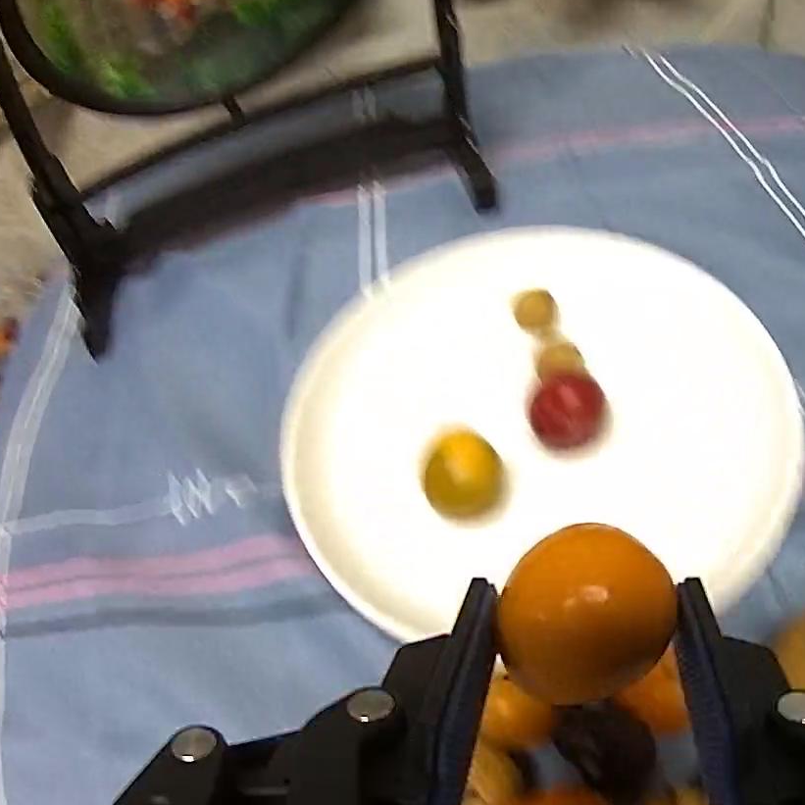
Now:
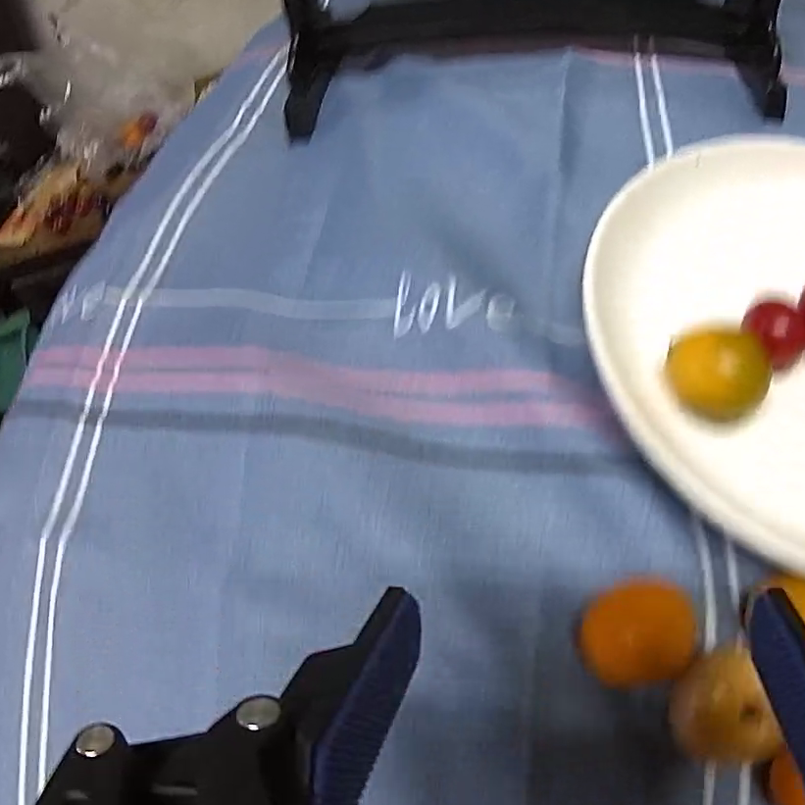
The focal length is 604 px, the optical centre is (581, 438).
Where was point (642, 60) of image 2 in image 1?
[366, 192]
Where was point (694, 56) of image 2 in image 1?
[417, 170]
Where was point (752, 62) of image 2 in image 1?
[460, 161]
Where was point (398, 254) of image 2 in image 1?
[171, 452]
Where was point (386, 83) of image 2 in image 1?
[159, 282]
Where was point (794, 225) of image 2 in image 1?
[479, 323]
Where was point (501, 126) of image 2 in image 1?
[243, 306]
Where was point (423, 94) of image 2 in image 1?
[185, 288]
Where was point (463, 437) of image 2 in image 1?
[233, 601]
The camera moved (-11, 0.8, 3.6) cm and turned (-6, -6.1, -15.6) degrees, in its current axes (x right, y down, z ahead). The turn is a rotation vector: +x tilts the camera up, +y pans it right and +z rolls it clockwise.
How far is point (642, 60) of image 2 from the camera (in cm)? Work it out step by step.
Match in image 1: (366, 192)
Lens distortion: too large to triangulate
Depth ≈ 40.3 cm
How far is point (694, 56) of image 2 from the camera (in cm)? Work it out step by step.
Match in image 1: (417, 170)
Lens distortion: too large to triangulate
Depth ≈ 41.3 cm
